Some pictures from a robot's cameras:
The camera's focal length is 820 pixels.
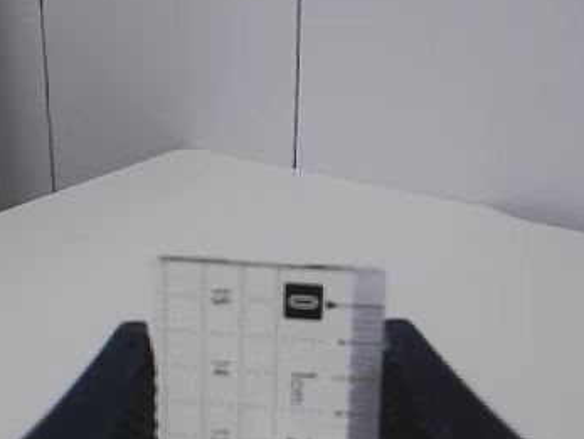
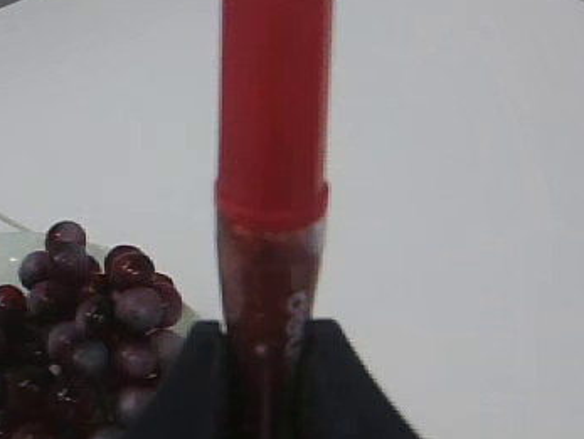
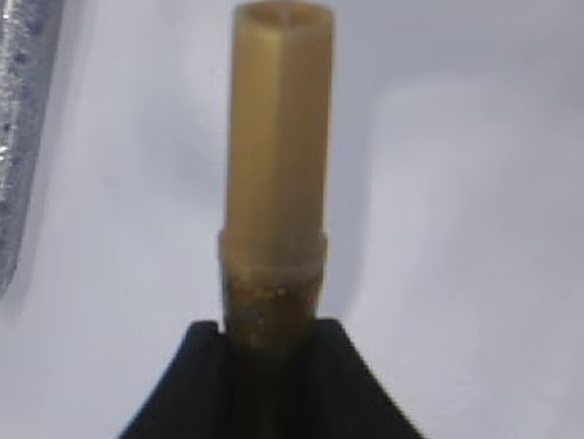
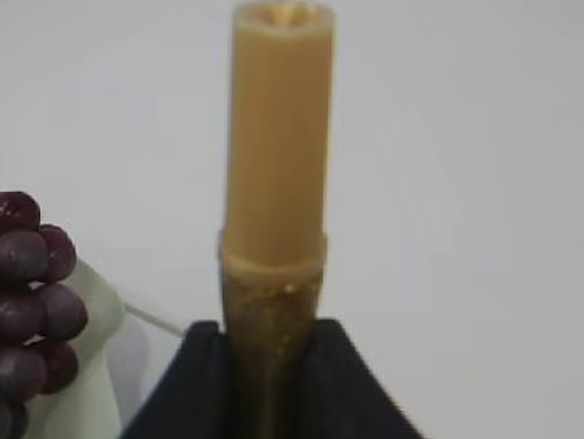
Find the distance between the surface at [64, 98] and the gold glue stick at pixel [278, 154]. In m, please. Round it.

0.49 meters.

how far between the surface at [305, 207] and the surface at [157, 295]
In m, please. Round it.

0.31 meters.

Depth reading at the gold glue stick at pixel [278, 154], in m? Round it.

0.09 meters.

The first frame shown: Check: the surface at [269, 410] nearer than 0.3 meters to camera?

Yes.

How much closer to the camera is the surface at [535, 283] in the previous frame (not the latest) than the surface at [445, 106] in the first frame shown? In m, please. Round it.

0.67 meters.

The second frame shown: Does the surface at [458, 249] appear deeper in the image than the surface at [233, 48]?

Yes.

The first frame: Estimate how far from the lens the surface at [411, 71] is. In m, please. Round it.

0.88 meters.

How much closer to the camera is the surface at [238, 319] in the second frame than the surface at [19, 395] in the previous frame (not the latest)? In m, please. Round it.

0.13 meters.

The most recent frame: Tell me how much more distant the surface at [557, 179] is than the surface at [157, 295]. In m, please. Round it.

0.11 meters.

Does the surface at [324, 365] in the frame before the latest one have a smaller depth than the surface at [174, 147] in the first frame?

Yes.

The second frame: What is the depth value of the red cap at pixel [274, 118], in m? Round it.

0.09 meters.

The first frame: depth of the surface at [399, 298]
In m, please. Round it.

0.66 meters.

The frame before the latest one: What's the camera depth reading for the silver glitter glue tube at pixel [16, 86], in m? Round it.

0.19 meters.

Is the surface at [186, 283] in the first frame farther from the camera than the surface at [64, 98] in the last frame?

No.

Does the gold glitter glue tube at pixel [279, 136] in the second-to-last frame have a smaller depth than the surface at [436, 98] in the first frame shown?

Yes.

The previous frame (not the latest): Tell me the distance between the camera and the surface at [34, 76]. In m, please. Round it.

0.20 meters.

